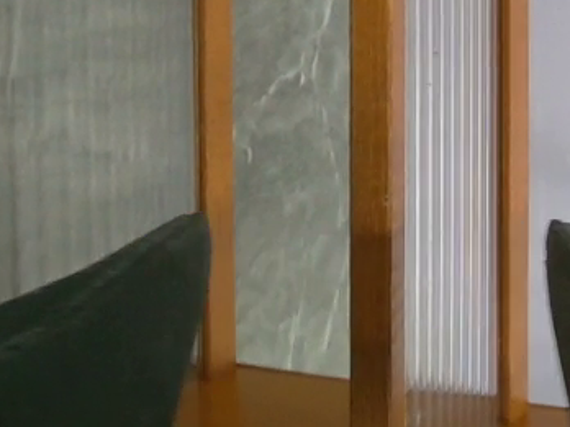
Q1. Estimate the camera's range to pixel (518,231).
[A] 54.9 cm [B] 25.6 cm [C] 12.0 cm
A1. [B] 25.6 cm

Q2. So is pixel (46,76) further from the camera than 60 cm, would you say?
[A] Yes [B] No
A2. [B] No

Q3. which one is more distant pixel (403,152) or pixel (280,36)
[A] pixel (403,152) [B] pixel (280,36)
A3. [B] pixel (280,36)

